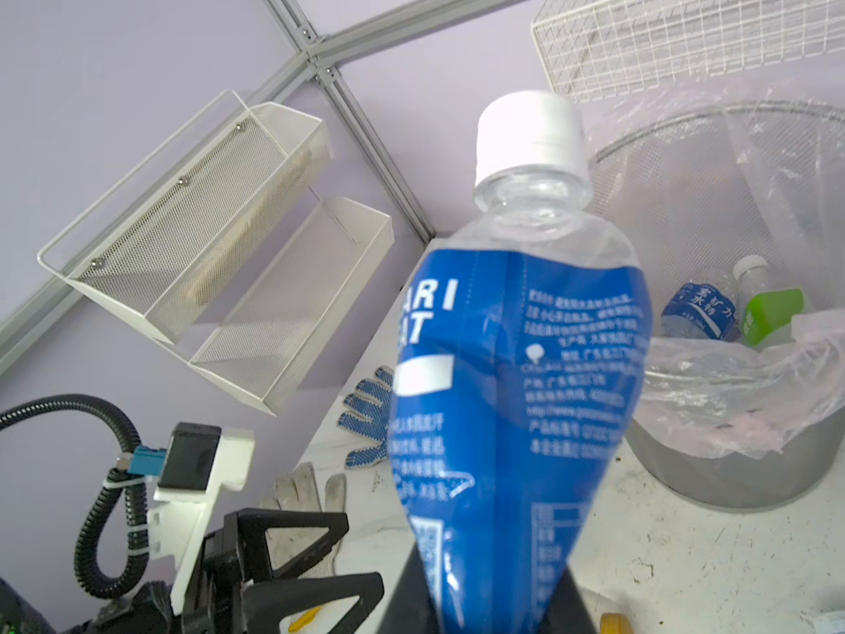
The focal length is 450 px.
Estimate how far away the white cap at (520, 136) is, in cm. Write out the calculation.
Actual span: about 2.3 cm
Edge pixels: (477, 138), (583, 135)
Apparent span = sqrt((583 - 477)^2 + (138 - 135)^2) = 106 px
Distance = focal length * actual span / apparent span = 450 * 2.3 / 106 = 9.8 cm
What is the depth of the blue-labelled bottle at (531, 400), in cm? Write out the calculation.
Actual span: about 3.9 cm
Edge pixels: (400, 345), (620, 438)
Apparent span = sqrt((620 - 400)^2 + (438 - 345)^2) = 239 px
Distance = focal length * actual span / apparent span = 450 * 3.9 / 239 = 7.3 cm
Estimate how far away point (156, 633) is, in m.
0.24
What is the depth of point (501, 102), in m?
0.10
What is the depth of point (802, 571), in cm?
39.8
